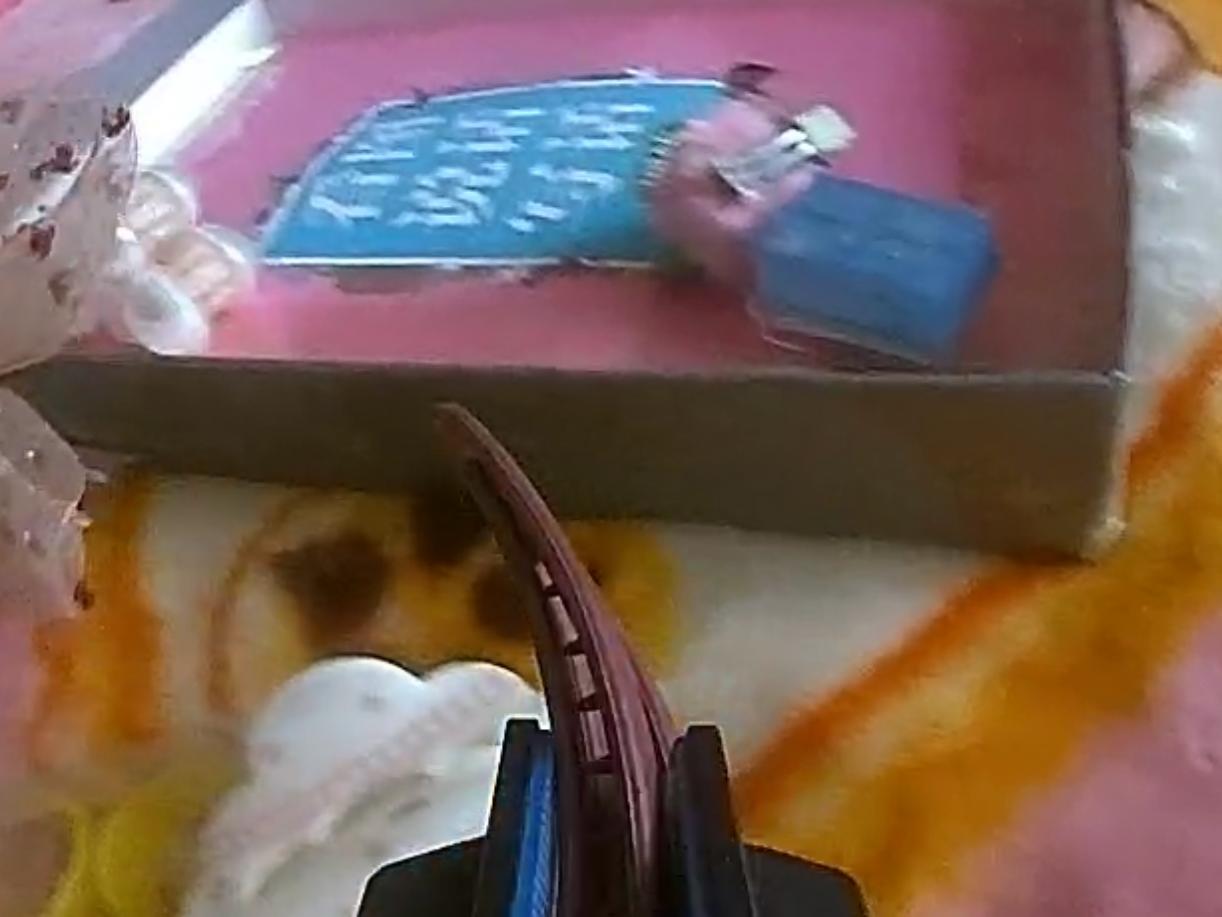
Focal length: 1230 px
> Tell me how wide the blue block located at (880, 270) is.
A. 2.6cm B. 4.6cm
B
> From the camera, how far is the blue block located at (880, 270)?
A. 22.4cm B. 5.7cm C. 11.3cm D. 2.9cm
A
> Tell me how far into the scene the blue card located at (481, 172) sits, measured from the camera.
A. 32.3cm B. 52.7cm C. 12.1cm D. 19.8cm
A
